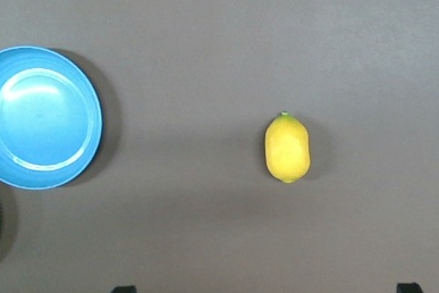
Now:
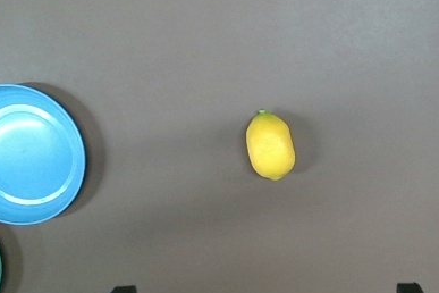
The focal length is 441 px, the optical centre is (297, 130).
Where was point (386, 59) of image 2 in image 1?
[412, 82]
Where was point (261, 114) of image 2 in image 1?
[283, 116]
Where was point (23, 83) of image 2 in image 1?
[52, 48]
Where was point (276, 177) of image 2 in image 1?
[288, 180]
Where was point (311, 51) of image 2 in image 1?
[341, 63]
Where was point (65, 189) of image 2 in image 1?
[74, 160]
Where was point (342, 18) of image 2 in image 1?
[375, 36]
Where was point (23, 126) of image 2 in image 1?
[43, 91]
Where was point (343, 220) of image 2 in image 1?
[345, 233]
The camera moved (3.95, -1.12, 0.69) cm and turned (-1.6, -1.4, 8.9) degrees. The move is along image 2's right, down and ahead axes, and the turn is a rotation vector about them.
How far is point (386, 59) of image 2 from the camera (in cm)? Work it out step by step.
Match in image 1: (412, 82)
Lens distortion: small
Corrected for the turn = (412, 82) rotated by (1.6, 1.4, -8.9) degrees = (414, 51)
Shift in x = 414 − 386 = 28 px
Pixels from centre = 414 − 297 = 117 px
Depth = (focal length × move right − pixels from centre × move ahead) ÷ shift = (441 × 3.95 − 117 × 0.69) ÷ 28 = (1741.95 − 80.73) ÷ 28 = 1661.22 ÷ 28 = 59.3 cm
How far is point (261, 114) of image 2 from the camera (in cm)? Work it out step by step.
Match in image 1: (283, 116)
Lens distortion: small
Corrected for the turn = (283, 116) rotated by (1.6, 1.4, -8.9) degrees = (291, 105)
Shift in x = 291 − 261 = 30 px
Pixels from centre = 291 − 297 = -6 px
Depth = (focal length × move right − pixels from centre × move ahead) ÷ shift = (441 × 3.95 − (-6) × 0.69) ÷ 30 = (1741.95 − (-4.14)) ÷ 30 = 1746.09 ÷ 30 = 58.2 cm
